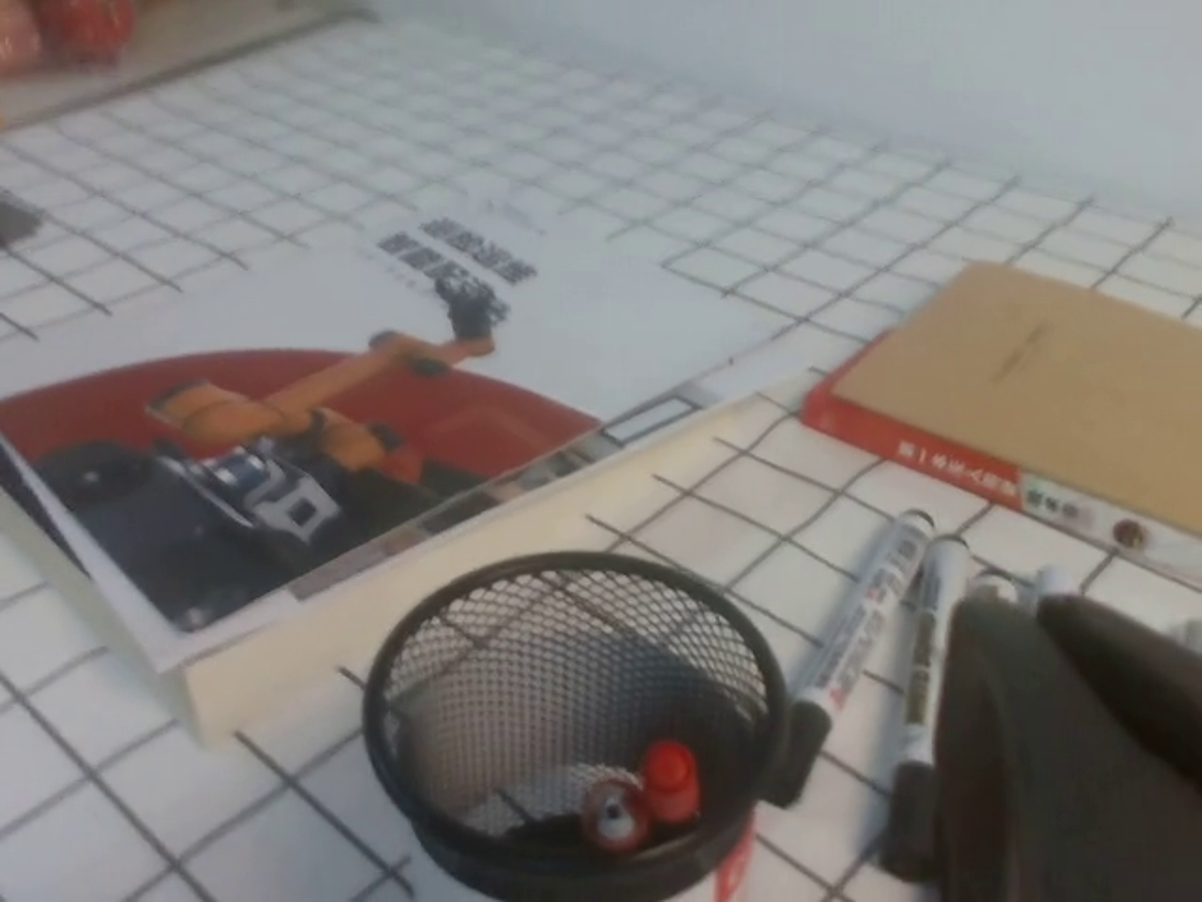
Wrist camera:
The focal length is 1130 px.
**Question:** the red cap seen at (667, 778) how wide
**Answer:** Just about 13 millimeters.

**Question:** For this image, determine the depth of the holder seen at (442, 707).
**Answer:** 271 millimeters.

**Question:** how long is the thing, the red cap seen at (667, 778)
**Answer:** I make the red cap seen at (667, 778) about 18 millimeters.

